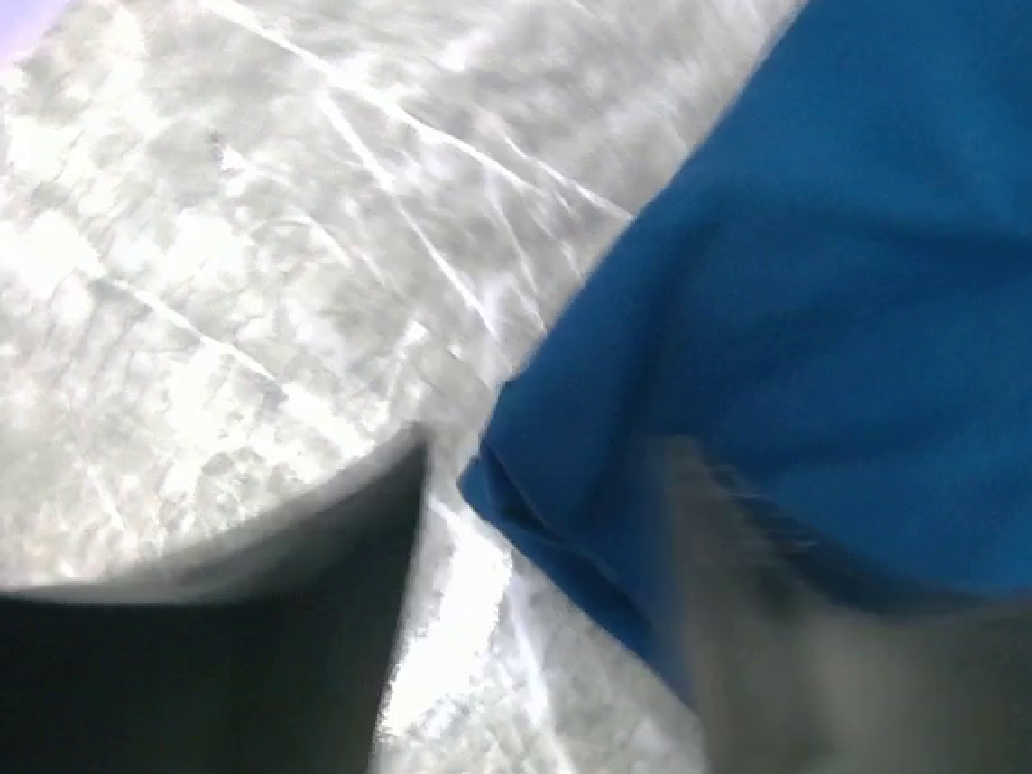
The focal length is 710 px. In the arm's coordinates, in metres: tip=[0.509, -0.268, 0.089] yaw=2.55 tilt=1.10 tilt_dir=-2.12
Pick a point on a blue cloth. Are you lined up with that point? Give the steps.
Blue cloth: pixel (884, 293)
Spot straight below the gripper: (571, 467)
Gap right in the picture ≈ 0.089 m
Gap up in the picture ≈ 0.049 m
Picture right, in the arm's axes = (cos(yaw), sin(yaw)) = (cos(2.55), sin(2.55)) = (-0.830, 0.558)
Picture up, in the arm's axes = (-sin(yaw), cos(yaw)) = (-0.558, -0.830)
Move = gap right × picture right + gap up × picture up = 0.089 × (-0.830, 0.558) + 0.049 × (-0.558, -0.830) = (-0.101, 0.009) m
New position = tip + move = (0.509, -0.268) + (-0.101, 0.009) = (0.408, -0.259) m
Distance to move = √((-0.101)² + 0.009²) = 0.101 m
Lined up (within 0.02 m)? 0.101 ≥ 0.02, so no
